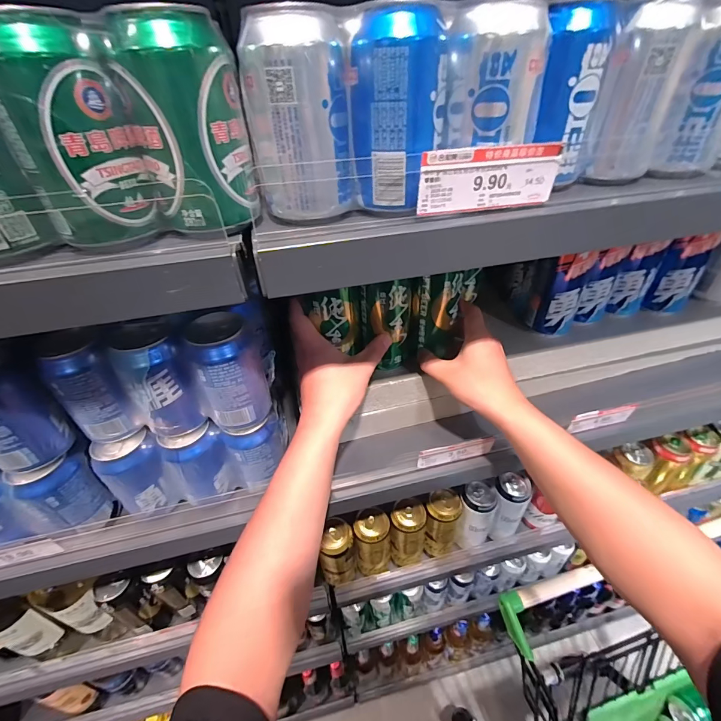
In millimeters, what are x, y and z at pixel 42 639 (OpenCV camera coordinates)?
(-510, 448, 575)

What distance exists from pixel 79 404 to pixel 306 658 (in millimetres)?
926

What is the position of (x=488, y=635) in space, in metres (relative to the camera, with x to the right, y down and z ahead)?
(0.397, 0.854, 1.113)

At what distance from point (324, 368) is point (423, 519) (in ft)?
1.27

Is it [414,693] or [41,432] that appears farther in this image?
[414,693]

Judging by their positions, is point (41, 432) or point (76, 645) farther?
point (76, 645)

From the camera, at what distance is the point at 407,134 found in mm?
231

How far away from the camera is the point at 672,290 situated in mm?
528

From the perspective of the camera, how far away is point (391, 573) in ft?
2.25

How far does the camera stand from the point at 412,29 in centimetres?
21.3

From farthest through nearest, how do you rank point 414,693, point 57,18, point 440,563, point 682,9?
point 414,693, point 440,563, point 682,9, point 57,18

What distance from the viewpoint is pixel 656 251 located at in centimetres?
48.8

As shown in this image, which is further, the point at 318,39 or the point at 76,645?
the point at 76,645

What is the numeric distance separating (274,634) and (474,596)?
85.2 cm

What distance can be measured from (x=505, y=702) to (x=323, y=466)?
1479 mm

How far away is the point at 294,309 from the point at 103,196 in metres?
0.21

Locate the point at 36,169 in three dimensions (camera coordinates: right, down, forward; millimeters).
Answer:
(-182, -107, 201)

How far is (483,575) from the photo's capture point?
0.89 metres

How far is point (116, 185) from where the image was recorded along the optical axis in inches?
8.47

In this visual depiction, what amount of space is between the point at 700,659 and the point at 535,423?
209 millimetres

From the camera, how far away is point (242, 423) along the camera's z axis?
37.6 cm

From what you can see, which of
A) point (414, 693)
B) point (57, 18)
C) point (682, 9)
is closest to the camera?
point (57, 18)

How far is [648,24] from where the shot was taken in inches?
10.04
